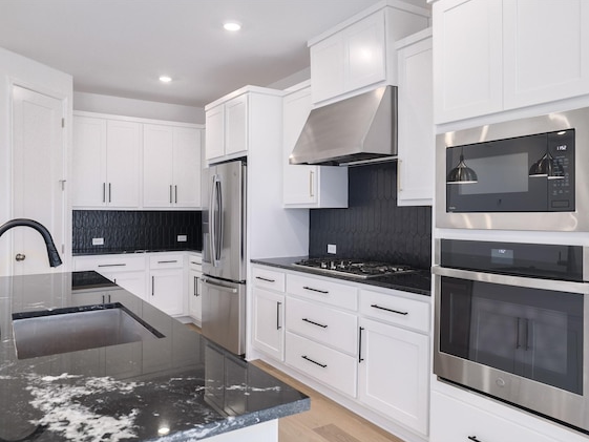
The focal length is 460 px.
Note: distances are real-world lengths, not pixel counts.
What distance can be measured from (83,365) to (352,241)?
118 inches

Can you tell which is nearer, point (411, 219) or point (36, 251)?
point (411, 219)

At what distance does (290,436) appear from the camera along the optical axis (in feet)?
8.86

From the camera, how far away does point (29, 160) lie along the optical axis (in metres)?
4.20

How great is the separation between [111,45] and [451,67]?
294cm

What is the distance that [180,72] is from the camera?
4575 mm

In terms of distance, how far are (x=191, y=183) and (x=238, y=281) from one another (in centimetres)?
209

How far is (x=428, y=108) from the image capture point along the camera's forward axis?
2726 millimetres

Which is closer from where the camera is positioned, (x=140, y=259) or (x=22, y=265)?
(x=22, y=265)

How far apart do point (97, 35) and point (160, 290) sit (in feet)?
9.22

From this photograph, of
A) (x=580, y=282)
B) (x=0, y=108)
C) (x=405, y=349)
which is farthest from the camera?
(x=0, y=108)

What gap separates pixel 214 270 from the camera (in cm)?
442

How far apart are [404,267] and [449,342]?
3.69ft

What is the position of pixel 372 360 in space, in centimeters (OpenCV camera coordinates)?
(47, 85, 276)

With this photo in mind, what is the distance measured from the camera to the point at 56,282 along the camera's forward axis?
2438mm

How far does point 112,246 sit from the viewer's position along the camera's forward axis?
5.63 metres

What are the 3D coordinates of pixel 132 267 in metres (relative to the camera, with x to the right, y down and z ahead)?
(-1.80, 0.52, 5.12)

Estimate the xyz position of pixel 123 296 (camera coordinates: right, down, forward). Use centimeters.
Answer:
(-77, 34, 206)

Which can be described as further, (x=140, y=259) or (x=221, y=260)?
(x=140, y=259)

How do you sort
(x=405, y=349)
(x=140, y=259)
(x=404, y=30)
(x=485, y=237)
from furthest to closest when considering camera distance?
(x=140, y=259)
(x=404, y=30)
(x=405, y=349)
(x=485, y=237)

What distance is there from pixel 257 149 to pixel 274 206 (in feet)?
1.75

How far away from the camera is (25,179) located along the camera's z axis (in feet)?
13.7

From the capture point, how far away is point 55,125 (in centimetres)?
444
